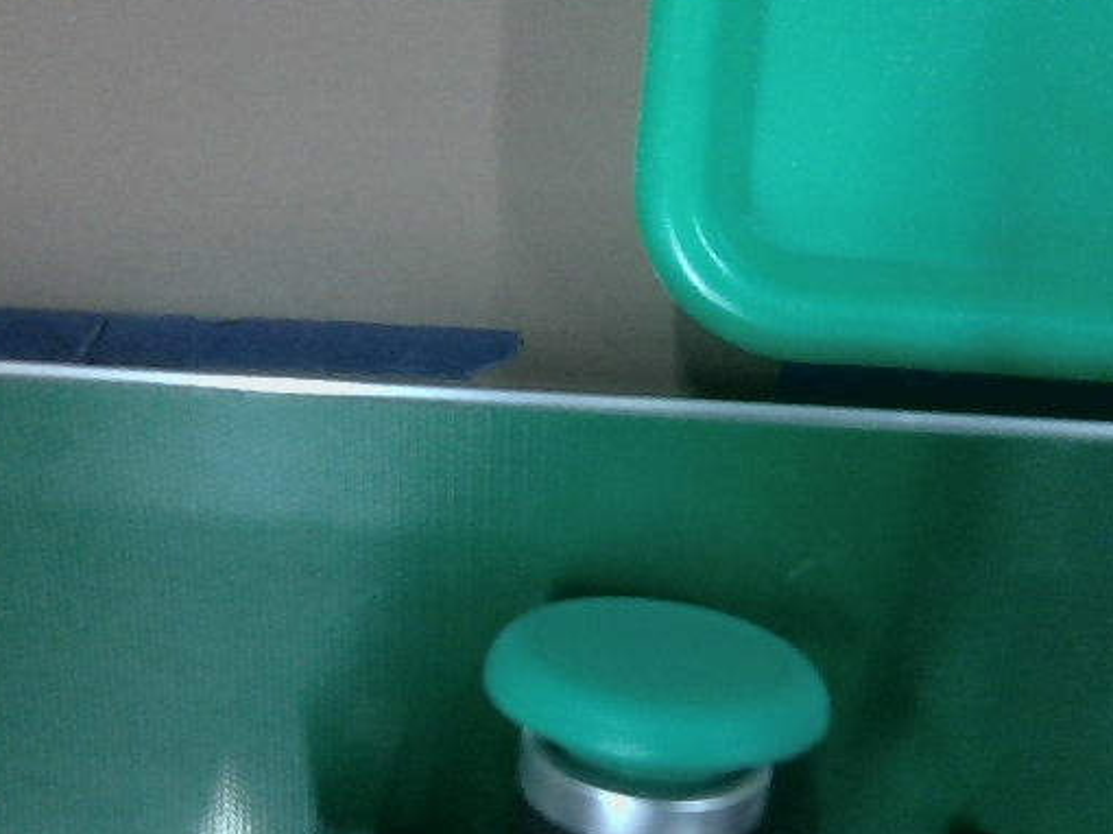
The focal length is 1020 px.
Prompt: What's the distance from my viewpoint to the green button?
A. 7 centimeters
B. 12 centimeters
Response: B

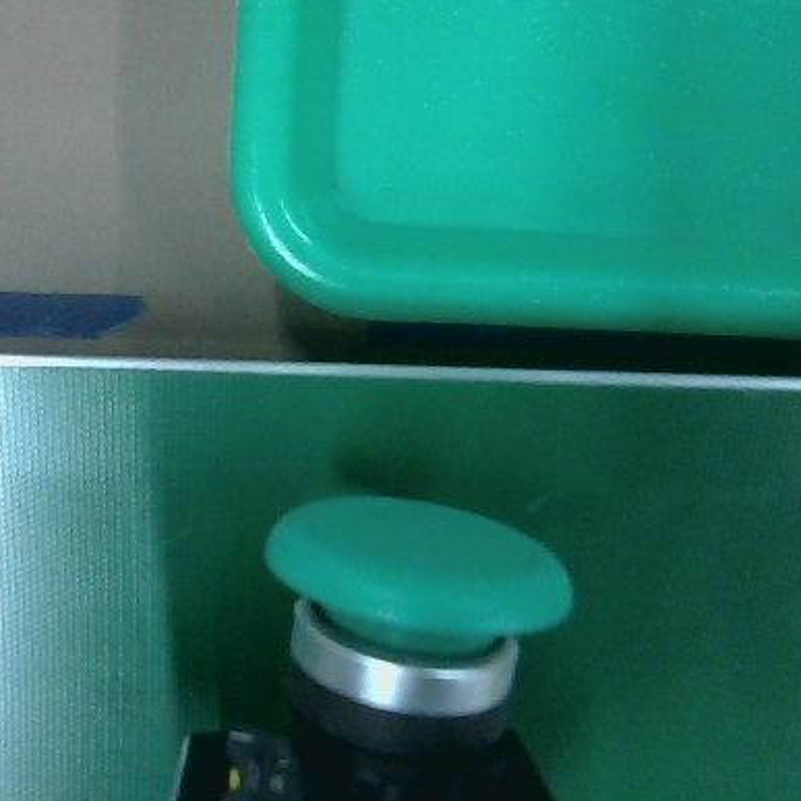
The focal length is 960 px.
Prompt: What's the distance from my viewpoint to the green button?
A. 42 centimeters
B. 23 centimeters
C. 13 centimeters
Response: C

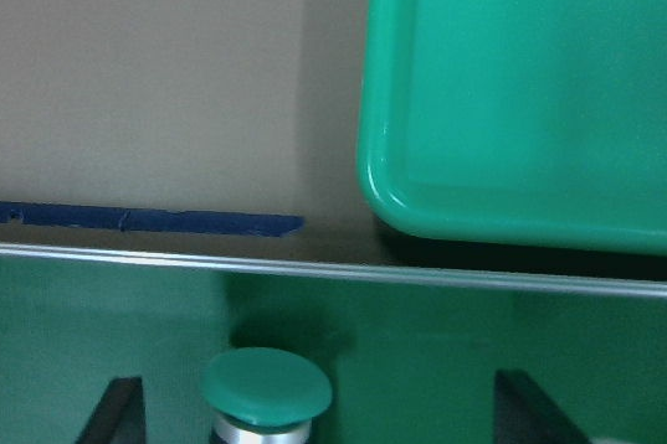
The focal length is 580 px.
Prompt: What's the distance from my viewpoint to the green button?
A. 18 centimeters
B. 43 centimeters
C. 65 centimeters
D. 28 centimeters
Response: A

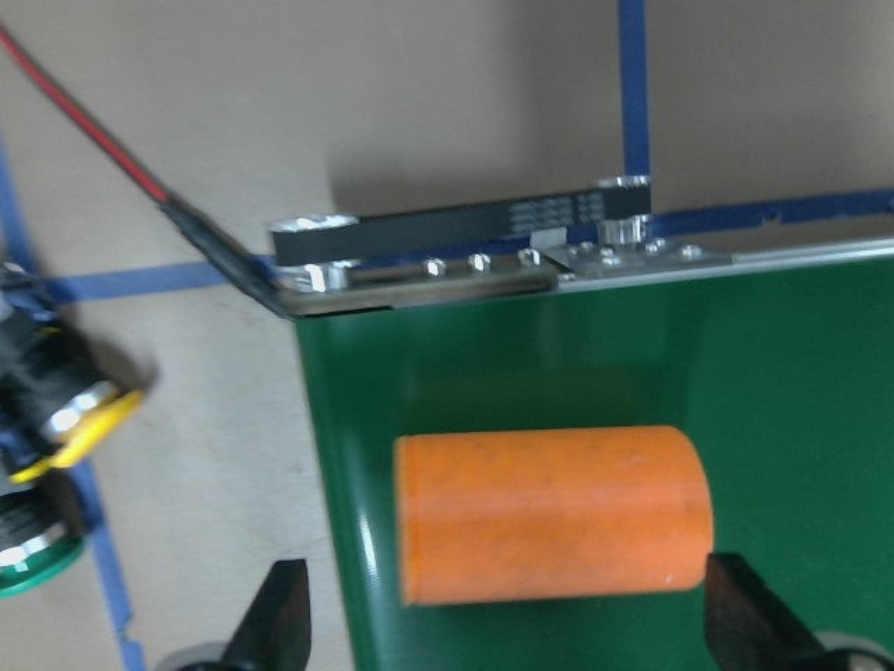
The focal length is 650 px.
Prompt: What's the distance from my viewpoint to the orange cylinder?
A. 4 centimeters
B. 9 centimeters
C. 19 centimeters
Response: C

